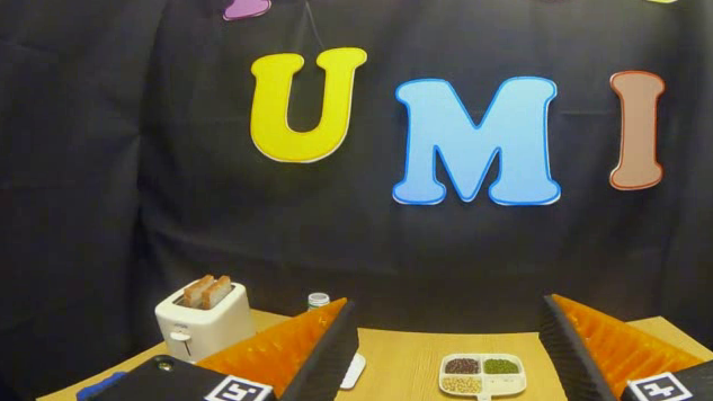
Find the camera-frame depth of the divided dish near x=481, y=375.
57.4 centimeters, roughly.

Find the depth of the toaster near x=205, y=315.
55.5 centimeters, roughly.

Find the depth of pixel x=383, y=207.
77.8 centimeters, roughly.

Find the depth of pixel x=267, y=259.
89.6 centimeters, roughly.

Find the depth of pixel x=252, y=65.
83.6 centimeters, roughly.

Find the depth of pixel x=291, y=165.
83.4 centimeters, roughly.

